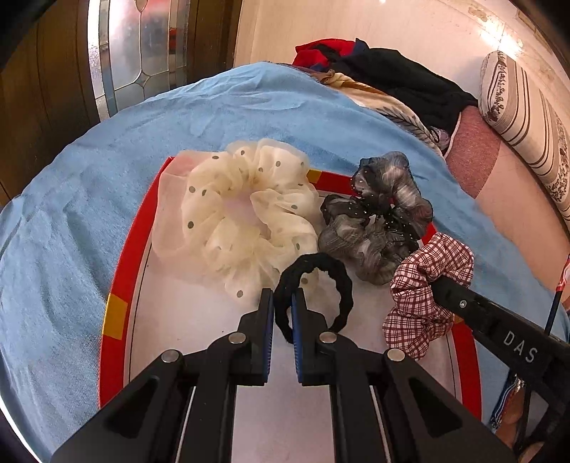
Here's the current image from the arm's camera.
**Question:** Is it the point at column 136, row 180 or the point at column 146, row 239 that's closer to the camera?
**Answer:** point at column 146, row 239

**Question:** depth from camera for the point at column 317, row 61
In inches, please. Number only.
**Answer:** 18.7

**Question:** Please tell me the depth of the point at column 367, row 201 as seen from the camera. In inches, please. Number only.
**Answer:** 6.5

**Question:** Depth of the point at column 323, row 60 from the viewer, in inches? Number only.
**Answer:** 17.9

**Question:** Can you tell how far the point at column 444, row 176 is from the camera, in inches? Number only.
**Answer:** 13.5

